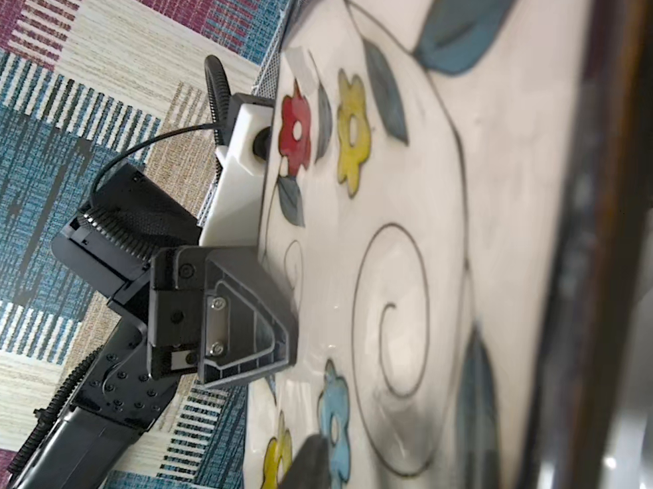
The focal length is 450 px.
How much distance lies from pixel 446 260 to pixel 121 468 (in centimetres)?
92.0

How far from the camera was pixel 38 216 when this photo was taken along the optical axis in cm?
75.2

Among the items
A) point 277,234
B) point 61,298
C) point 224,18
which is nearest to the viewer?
point 277,234

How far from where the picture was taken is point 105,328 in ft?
2.627

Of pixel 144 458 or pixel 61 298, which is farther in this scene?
pixel 144 458

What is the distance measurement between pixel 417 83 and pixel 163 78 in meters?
0.753

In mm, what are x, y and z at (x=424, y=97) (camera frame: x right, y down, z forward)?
(16, -22, 67)

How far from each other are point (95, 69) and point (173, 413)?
1.766 feet

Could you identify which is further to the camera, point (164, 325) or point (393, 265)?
point (164, 325)

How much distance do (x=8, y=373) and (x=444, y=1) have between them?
0.907m

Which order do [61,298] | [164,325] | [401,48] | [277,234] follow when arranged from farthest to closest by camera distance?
1. [61,298]
2. [164,325]
3. [277,234]
4. [401,48]

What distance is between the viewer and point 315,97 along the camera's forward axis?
16.5 centimetres

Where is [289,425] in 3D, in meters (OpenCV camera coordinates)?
(-0.013, 0.068, 0.195)

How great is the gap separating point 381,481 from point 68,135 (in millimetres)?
775

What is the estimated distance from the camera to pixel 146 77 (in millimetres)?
734

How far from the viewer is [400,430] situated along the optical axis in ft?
0.288

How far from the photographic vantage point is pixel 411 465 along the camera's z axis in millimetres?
82

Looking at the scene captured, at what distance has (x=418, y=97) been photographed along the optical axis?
2.75 inches

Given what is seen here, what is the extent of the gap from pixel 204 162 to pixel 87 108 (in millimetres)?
178

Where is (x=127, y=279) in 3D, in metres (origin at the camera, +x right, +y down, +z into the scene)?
(-0.123, 0.019, 0.314)

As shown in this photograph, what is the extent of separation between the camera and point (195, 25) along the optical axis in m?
0.729

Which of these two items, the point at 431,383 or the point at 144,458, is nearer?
the point at 431,383

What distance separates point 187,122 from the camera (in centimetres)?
75.5
